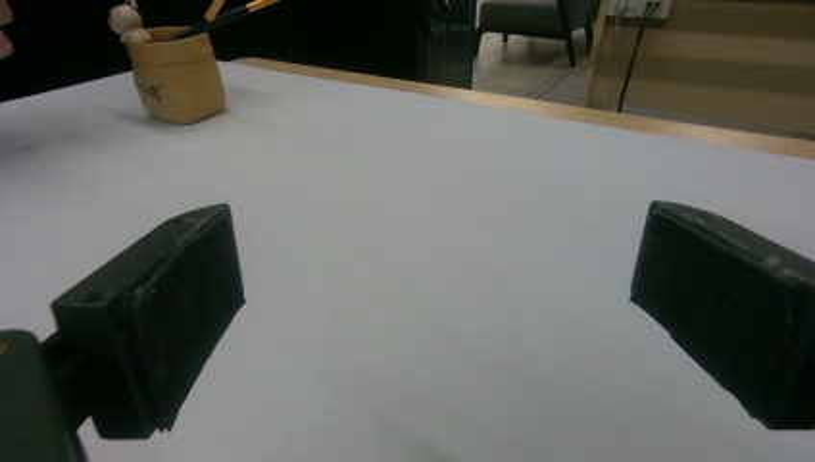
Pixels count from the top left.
Q: Can I get the width of the small tan cup at pixel (179, 83) (centimetres)? Round it. Leave out the unit.
A: 7
Q: Distance of the small tan cup at pixel (179, 83) from the lens (centimetres)? Round it. Leave out the unit.
A: 39
